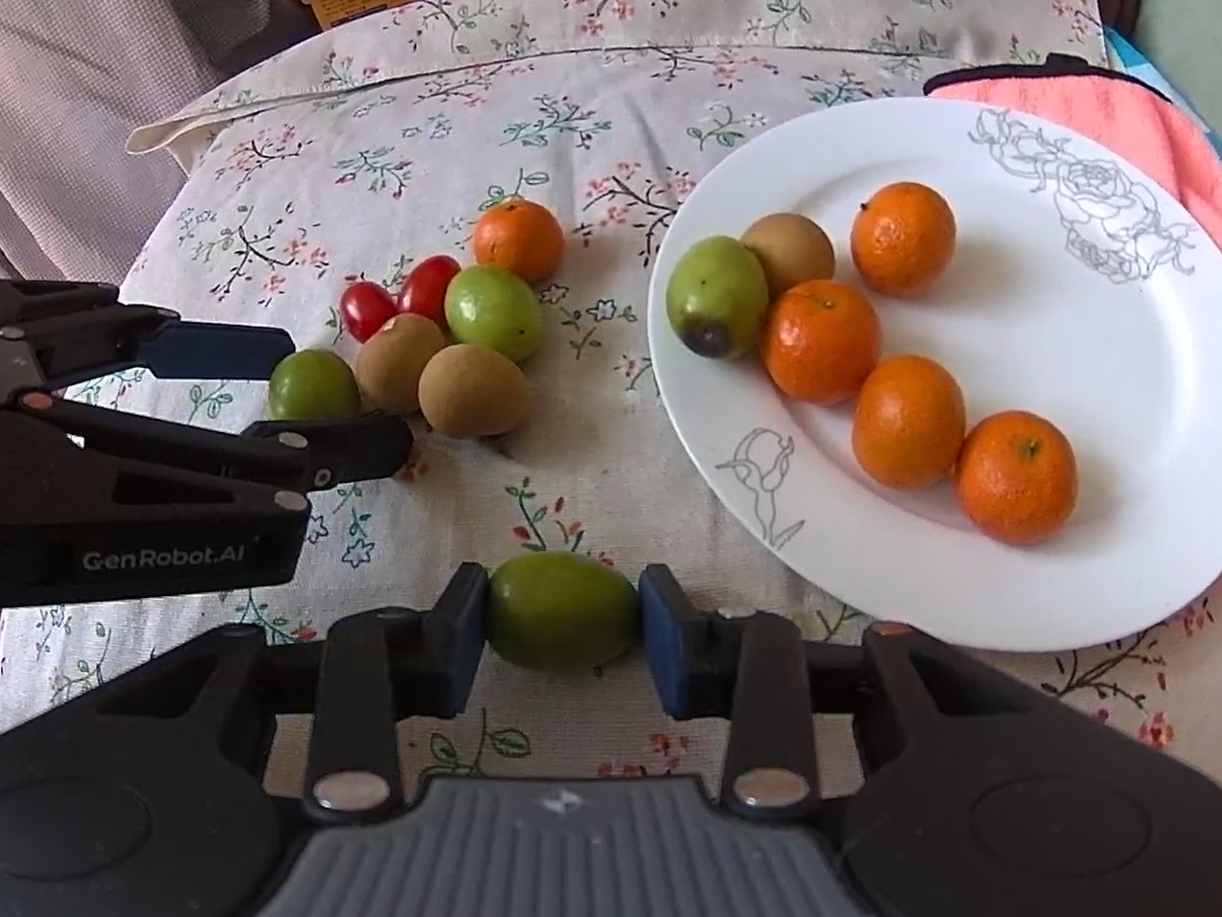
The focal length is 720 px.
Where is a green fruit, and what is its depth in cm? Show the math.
Position in the image: (561, 609)
Edges: (563, 551), (563, 671)
Span in pixels = 671 − 551 = 120 px
Actual span ≈ 2.4 cm
Distance = focal length × actual span ÷ span in pixels = 720 × 2.4 ÷ 120 = 14.4 cm
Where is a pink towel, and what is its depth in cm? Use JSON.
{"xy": [1109, 108], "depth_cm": 20.3}
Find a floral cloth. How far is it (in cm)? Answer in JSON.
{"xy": [588, 95], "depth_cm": 30.6}
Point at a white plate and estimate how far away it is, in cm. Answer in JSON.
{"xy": [1083, 303], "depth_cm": 17.9}
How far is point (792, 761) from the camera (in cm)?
6.1
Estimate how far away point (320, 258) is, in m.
0.277
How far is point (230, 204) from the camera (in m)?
0.316
